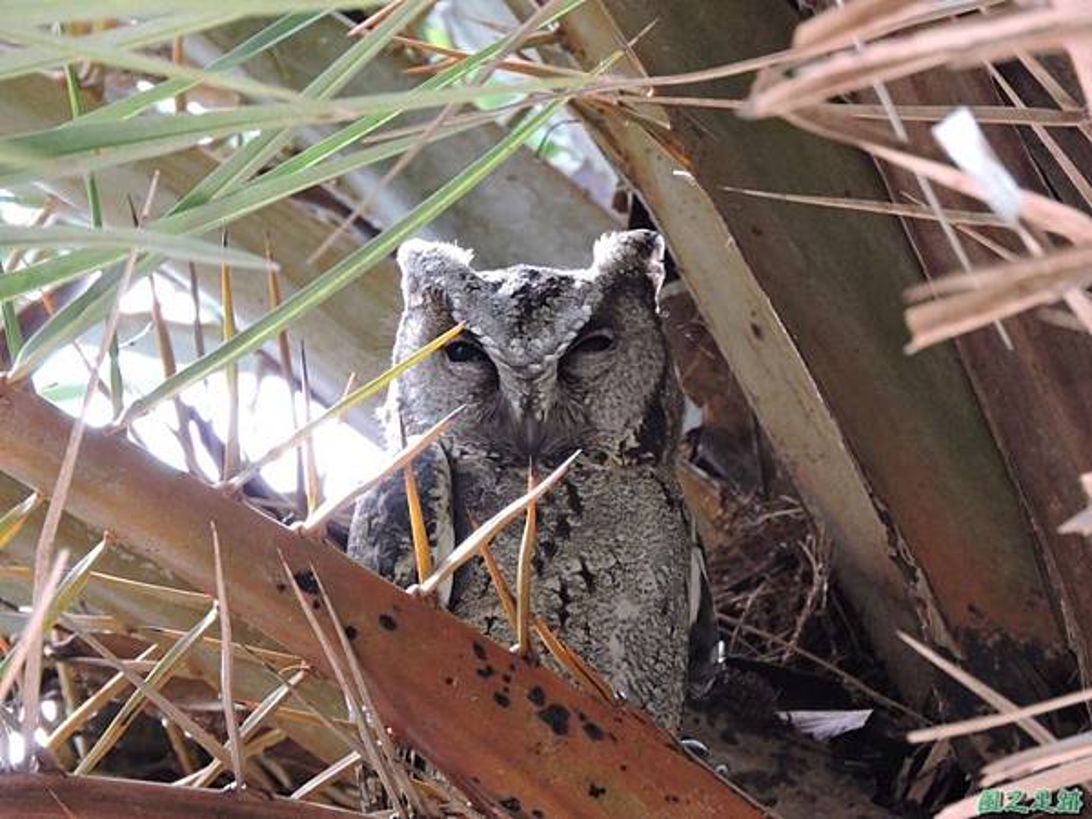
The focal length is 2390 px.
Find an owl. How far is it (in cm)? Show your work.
Pixel: (535, 421)
Edges: (466, 250), (667, 727)
Apparent size = √((667 − 466)² + (727 − 250)²) = 518 px
Actual size ≈ 15.5 cm
Distance from the camera = focal length × actual size ÷ apparent size = 2390 × 15.5 ÷ 518 = 71.5 cm
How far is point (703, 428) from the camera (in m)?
0.835
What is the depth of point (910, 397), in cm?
59.2
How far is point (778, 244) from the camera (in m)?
0.588
